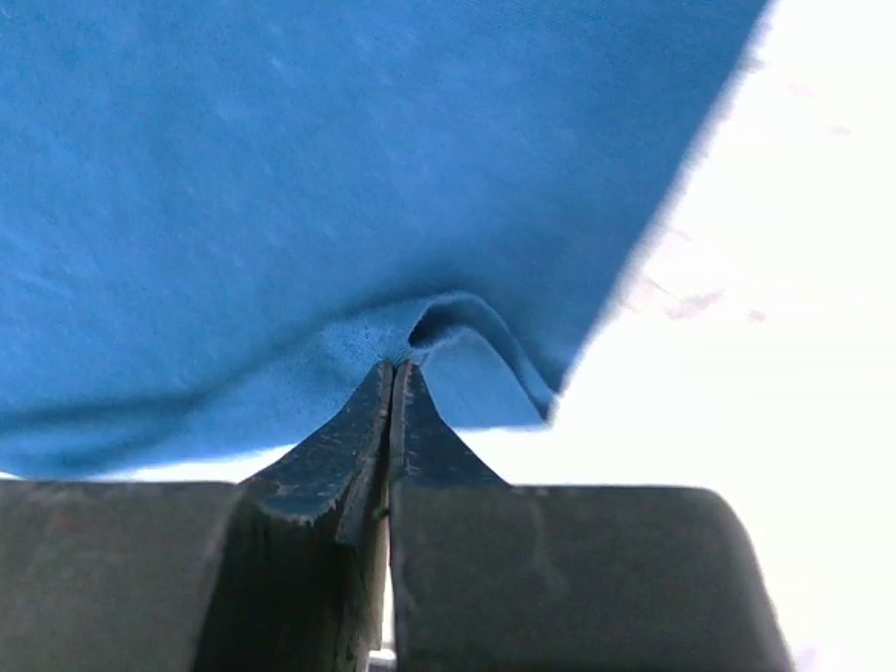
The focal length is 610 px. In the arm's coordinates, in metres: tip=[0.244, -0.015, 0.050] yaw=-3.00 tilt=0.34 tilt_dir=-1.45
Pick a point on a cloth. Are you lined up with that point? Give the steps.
Cloth: pixel (229, 172)
Going straight down, the gripper lands at: (399, 296)
Error right in the image ≈ -0.046 m
Error up in the image ≈ 0.039 m
Image right, in the arm's axes = (cos(yaw), sin(yaw)) = (cos(-3.00), sin(-3.00)) = (-0.990, -0.141)
Image up, in the arm's axes = (-sin(yaw), cos(yaw)) = (0.141, -0.990)
Move = error right × image right + error up × image up = -0.046 × (-0.990, -0.141) + 0.039 × (0.141, -0.990) = (0.051, -0.032) m
New position = tip + move = (0.244, -0.015) + (0.051, -0.032) = (0.295, -0.047) m
Length of the move = √(0.051² + (-0.032)²) = 0.060 m
Lined up (within 0.02 m)? 0.060 ≥ 0.02, so no
